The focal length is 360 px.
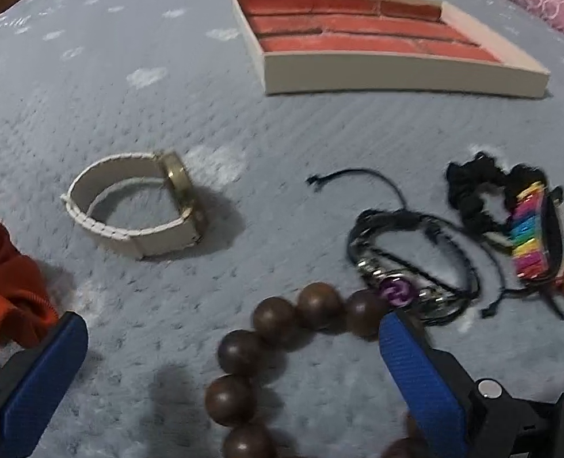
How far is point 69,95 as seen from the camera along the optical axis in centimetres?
26.8

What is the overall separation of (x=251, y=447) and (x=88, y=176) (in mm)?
161

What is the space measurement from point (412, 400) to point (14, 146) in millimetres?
304

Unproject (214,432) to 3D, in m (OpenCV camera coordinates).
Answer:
(-0.022, 0.075, 0.113)

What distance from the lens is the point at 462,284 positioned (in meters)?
0.16

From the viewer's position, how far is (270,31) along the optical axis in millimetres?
355

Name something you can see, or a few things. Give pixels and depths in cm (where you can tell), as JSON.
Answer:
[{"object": "rainbow clip", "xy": [531, 229], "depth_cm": 15.4}, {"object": "grey blanket", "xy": [94, 91], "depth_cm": 27.3}, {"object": "bead bracelet", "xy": [307, 390]}, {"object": "black scrunchie", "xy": [473, 189], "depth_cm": 18.7}, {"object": "white-strapped watch", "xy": [140, 206], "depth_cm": 18.8}, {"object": "black cord bracelet", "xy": [416, 263]}]

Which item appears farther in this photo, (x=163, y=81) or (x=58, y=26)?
(x=58, y=26)

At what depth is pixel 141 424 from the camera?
11.2 cm

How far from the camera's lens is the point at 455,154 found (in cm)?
23.0

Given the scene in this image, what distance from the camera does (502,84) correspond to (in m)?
0.29

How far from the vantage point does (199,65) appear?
302mm

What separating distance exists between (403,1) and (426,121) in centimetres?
31.1

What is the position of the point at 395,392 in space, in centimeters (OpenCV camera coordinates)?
(4.7, 6.5, 12.8)

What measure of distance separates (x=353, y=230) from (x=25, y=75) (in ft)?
1.32

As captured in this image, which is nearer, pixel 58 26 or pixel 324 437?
pixel 324 437

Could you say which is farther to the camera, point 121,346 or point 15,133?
point 15,133

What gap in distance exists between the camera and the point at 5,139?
0.737ft
